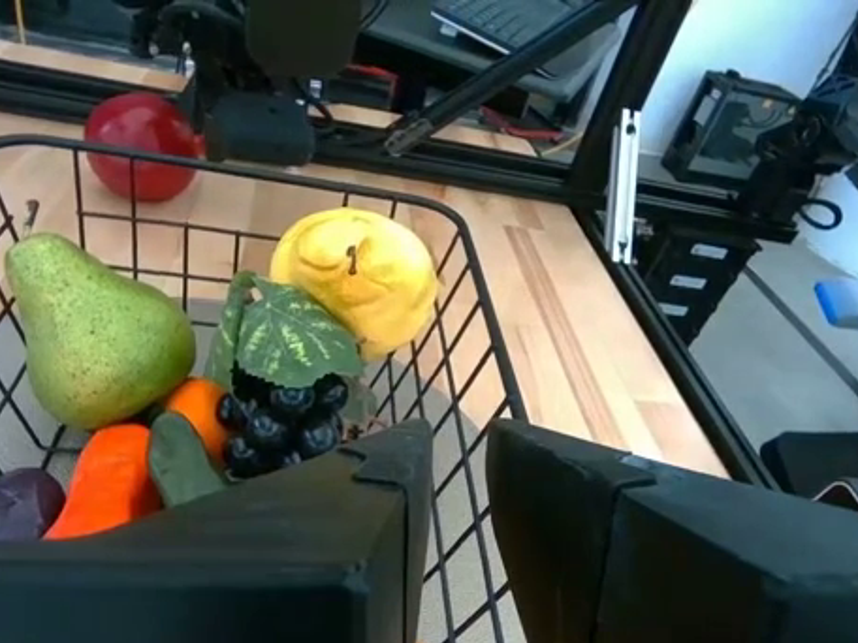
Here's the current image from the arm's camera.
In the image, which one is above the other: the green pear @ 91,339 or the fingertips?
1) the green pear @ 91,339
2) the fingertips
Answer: 1)
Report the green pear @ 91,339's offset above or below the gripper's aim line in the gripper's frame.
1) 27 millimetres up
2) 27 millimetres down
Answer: 2)
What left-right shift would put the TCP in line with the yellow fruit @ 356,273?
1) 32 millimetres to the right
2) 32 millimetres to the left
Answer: 2)
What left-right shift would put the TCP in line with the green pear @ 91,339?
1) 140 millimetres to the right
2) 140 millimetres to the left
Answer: 2)
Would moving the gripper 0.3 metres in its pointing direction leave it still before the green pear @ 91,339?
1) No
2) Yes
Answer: 1)
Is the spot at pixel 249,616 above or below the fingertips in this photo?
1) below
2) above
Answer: 1)
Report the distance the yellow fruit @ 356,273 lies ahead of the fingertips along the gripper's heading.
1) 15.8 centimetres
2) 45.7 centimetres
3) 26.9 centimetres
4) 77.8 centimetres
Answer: 1)
